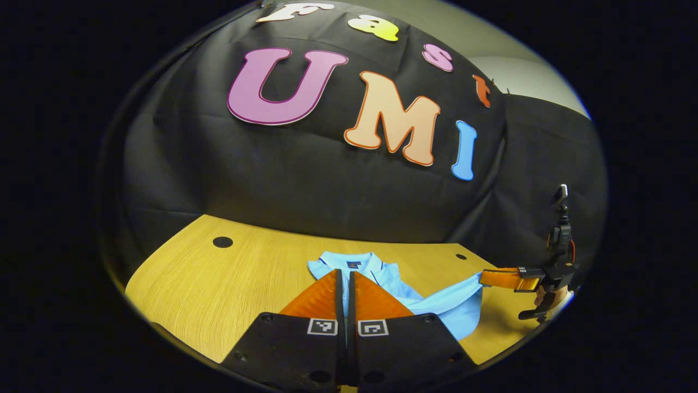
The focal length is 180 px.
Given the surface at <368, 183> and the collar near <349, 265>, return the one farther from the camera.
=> surface at <368, 183>
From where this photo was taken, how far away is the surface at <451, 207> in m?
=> 0.685
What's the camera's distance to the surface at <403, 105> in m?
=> 0.496
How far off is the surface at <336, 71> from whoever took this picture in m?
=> 0.401
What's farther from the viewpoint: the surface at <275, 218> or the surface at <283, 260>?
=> surface at <275, 218>
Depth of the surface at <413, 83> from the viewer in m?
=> 0.483
